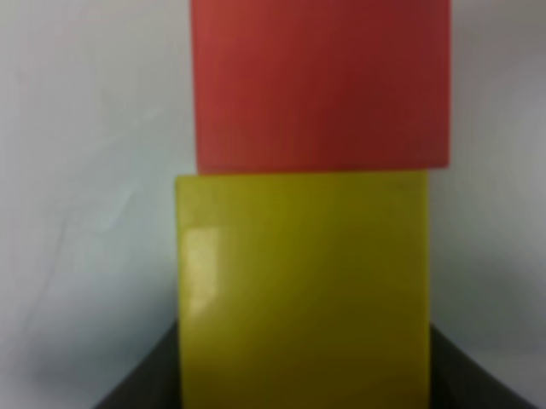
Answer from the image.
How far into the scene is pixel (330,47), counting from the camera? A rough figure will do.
Roughly 9 cm from the viewpoint.
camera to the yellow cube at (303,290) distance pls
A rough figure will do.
Roughly 9 cm.
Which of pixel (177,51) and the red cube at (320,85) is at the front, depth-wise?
The red cube at (320,85) is closer to the camera.
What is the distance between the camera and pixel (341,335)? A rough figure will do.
Pixel (341,335) sits about 9 cm away.
